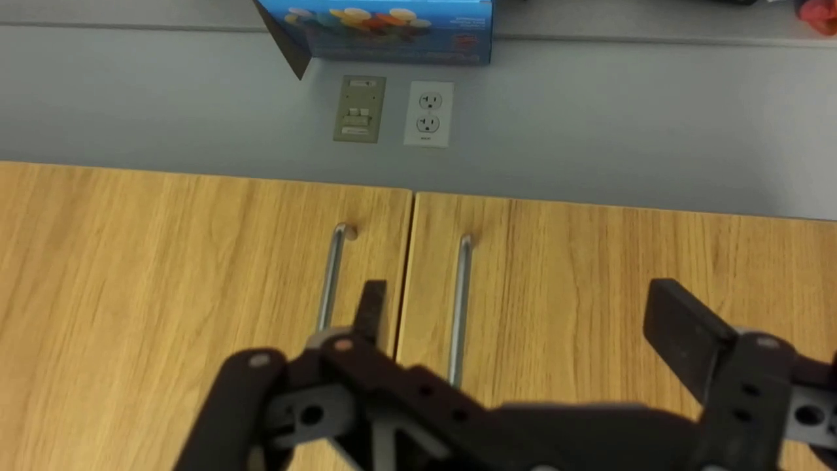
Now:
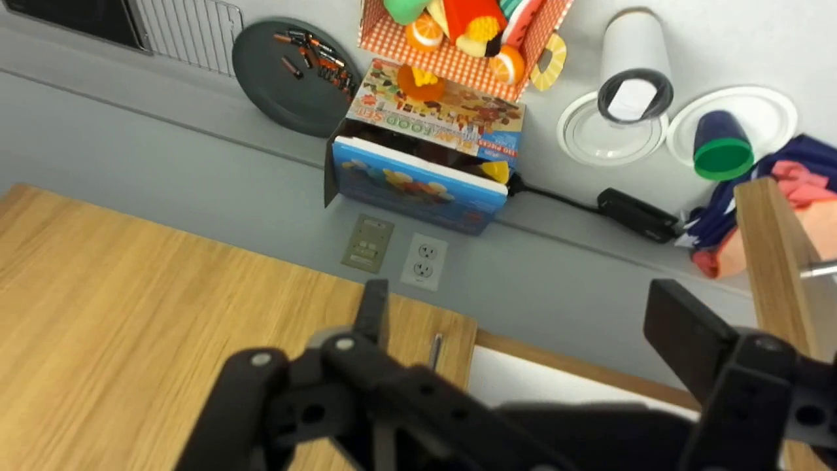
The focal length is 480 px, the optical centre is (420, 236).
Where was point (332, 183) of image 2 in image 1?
[293, 47]
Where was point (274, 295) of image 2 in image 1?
[150, 217]
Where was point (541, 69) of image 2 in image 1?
out of view
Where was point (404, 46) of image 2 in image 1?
out of view
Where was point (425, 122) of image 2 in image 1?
out of view
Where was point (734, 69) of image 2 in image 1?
out of view
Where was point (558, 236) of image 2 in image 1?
[596, 36]
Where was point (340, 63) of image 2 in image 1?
out of view
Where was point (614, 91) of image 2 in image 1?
out of view
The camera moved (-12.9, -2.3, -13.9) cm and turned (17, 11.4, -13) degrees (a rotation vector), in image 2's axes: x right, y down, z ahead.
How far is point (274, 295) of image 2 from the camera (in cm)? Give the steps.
Same point in image 1: (150, 217)
Lens distortion: small
With the camera's turn undone = (150, 217) rotated by (-17, -11.4, 13) degrees = (-2, 285)
Disparity in x = -2 - 274 = -276 px
Pixels from centre = -2 - 420 = -422 px
Depth = (focal length * move right - pixels from centre * move ahead) / disparity = (480 * (-12.9) - (-422) * (-13.9)) / (-276) = (-6192 - 5865.8) / (-276) = -12057.8 / (-276) = 43.7 cm
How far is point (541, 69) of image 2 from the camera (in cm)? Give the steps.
Same point in image 1: out of view, so can't triangulate
Estimated depth ≈ 68.7 cm
